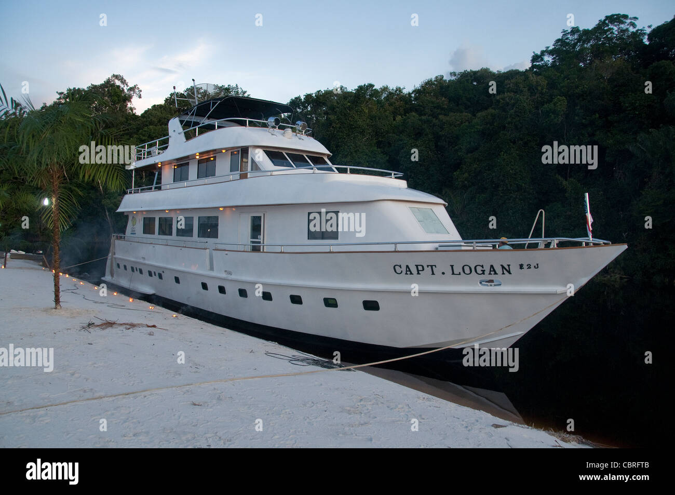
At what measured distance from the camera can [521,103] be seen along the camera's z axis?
2523 centimetres

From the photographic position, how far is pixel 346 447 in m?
4.08

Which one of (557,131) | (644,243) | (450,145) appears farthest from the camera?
(450,145)

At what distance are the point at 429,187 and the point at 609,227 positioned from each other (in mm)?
12290

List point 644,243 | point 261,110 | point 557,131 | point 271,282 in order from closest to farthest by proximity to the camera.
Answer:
1. point 271,282
2. point 261,110
3. point 644,243
4. point 557,131

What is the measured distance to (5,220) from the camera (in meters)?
19.5

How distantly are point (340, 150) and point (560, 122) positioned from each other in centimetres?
1536

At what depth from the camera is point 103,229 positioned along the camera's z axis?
42281mm

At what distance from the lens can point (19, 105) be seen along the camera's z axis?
324 inches

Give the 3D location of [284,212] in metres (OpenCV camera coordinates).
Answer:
(-1.27, -0.83, 10.32)

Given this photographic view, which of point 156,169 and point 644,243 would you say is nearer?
point 156,169

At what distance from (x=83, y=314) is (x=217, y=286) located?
3356mm

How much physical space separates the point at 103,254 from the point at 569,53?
1628 inches

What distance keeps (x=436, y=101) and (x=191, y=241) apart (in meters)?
29.3

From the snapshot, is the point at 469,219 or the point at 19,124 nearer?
the point at 19,124

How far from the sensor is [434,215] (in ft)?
33.0

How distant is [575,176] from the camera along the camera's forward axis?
2462 cm

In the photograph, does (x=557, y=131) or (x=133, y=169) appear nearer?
(x=133, y=169)

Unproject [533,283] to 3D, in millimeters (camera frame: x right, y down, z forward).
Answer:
(3462, 642, 7637)

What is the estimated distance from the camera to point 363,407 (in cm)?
534

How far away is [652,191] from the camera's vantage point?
19562 millimetres

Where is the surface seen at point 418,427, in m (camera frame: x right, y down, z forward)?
(0.90, 2.02, 4.84)

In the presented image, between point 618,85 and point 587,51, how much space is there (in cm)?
1052
